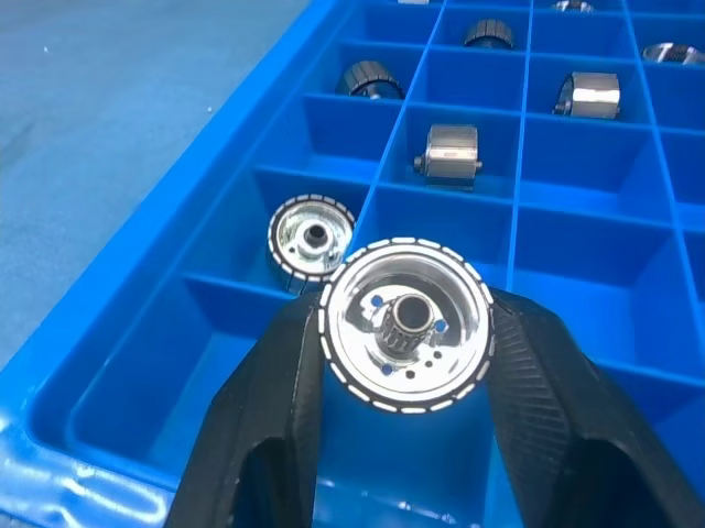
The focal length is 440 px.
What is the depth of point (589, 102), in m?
0.197
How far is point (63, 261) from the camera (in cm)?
21.2
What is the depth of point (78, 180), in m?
0.251
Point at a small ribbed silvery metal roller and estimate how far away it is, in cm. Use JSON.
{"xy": [588, 94], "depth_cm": 19.8}
